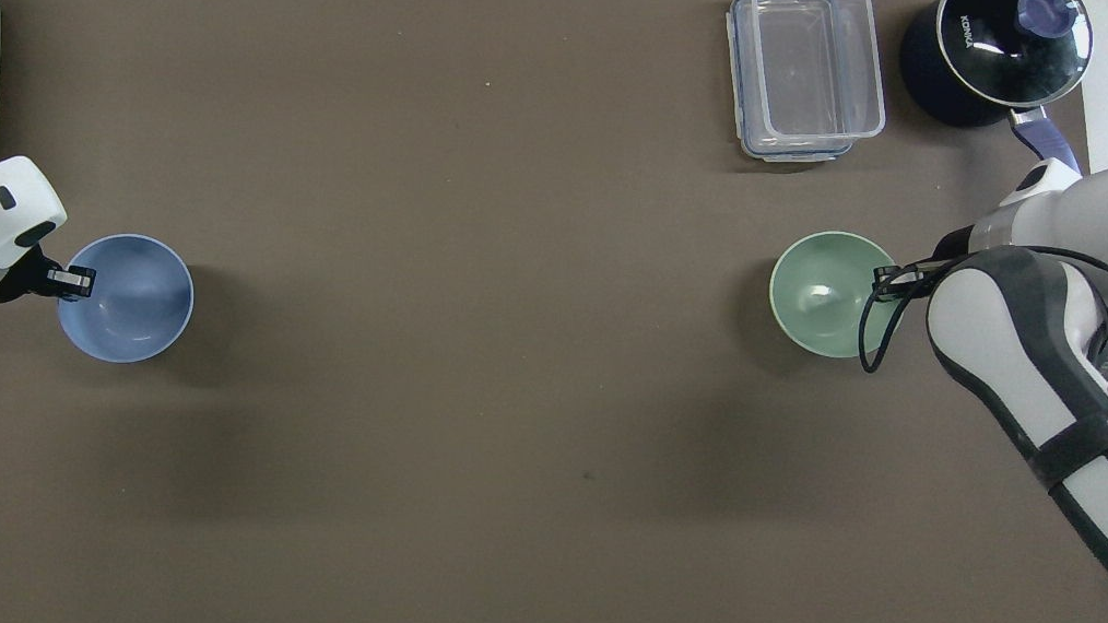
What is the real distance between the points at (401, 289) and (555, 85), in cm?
30.2
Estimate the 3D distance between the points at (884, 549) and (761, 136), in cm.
47.5
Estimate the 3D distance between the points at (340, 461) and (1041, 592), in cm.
78.0
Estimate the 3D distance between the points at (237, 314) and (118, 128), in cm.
26.3
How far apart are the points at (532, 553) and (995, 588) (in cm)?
50.5
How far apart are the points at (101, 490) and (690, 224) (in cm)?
72.9
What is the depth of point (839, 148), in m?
0.868
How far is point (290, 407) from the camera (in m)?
0.844
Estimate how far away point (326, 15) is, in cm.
89.4
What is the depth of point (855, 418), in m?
0.842
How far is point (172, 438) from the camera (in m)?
0.841
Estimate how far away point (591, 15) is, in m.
0.894
